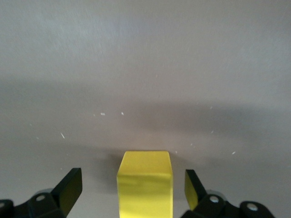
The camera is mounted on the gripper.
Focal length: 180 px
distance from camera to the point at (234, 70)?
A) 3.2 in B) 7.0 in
B
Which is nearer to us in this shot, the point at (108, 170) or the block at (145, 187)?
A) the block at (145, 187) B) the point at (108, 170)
A
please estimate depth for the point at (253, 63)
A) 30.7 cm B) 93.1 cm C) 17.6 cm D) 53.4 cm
C
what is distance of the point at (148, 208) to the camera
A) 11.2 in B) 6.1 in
B
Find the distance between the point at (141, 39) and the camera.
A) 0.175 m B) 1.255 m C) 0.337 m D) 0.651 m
A
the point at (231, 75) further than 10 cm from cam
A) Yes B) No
A
